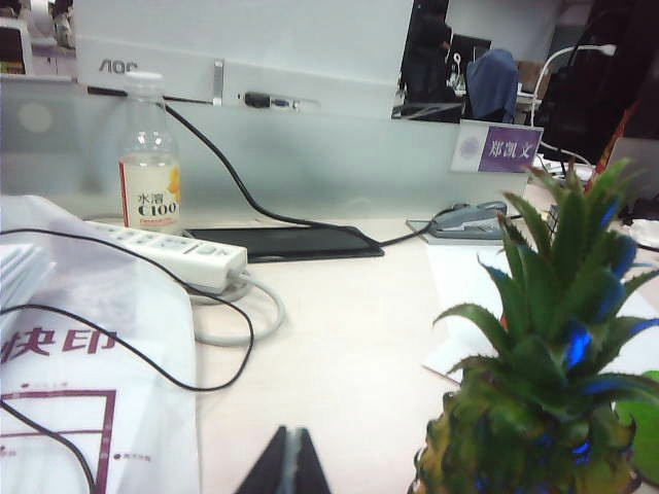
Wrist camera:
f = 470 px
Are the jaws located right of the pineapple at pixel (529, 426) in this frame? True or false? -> false
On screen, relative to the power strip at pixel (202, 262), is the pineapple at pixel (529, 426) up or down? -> down
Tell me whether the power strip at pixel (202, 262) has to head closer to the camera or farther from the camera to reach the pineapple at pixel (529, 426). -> closer
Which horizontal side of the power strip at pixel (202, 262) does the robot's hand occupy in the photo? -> right
